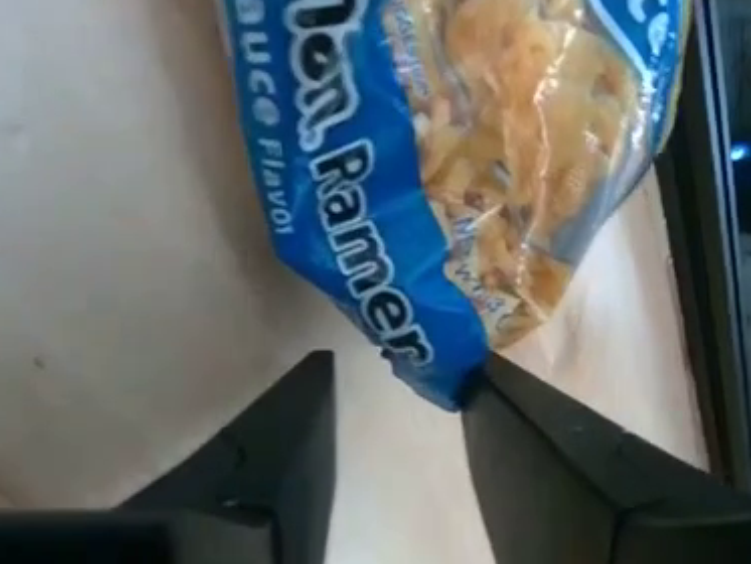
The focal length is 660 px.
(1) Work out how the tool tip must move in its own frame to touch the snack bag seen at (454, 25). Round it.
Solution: Right: 0 centimetres, up: 6 centimetres and back: 1 centimetre
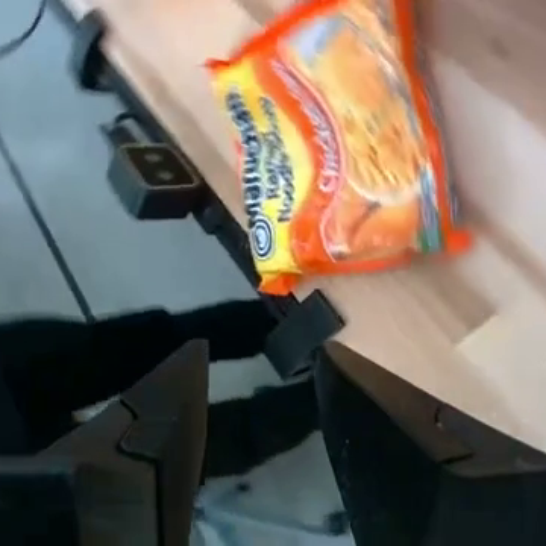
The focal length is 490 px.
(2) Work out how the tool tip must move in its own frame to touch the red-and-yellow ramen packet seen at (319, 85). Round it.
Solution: Right: 3 centimetres, up: 6 centimetres and forward: 14 centimetres
